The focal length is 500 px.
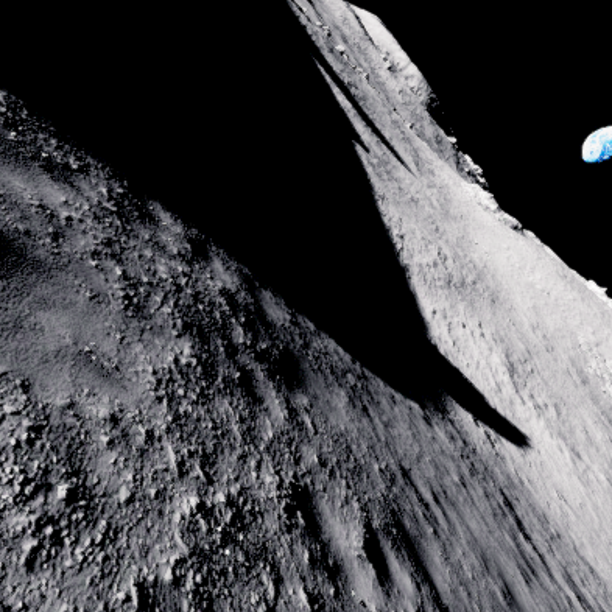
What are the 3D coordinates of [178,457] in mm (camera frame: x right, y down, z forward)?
(-813, 982, 3277)

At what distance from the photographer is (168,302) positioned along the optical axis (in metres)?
4.72

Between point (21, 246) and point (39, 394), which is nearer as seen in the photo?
point (39, 394)

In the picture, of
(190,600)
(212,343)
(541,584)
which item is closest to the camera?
(190,600)

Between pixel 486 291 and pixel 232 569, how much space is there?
49.8 meters

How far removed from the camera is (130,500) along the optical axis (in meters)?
2.68

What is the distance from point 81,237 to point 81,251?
207mm

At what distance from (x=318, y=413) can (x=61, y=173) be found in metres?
3.74

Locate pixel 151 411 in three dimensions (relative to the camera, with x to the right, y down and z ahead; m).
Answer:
(-1.01, 0.71, 3.37)

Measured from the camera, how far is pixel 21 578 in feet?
6.49

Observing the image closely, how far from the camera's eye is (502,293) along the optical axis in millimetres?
55452

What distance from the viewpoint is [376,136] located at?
6552cm

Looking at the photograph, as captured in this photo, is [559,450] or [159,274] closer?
[159,274]

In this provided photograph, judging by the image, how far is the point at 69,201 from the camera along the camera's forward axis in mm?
4400

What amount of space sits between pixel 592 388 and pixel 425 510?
54369 mm

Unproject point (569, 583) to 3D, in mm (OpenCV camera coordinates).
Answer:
(7723, 8130, 13947)

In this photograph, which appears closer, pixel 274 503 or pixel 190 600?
pixel 190 600

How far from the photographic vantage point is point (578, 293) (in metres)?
71.8

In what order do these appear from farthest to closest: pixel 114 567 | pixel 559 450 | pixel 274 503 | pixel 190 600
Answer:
pixel 559 450 → pixel 274 503 → pixel 190 600 → pixel 114 567

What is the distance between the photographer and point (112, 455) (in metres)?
2.80

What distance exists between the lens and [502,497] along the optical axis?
1594 centimetres

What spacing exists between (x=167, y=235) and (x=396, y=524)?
4.29 meters

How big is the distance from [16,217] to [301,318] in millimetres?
6032
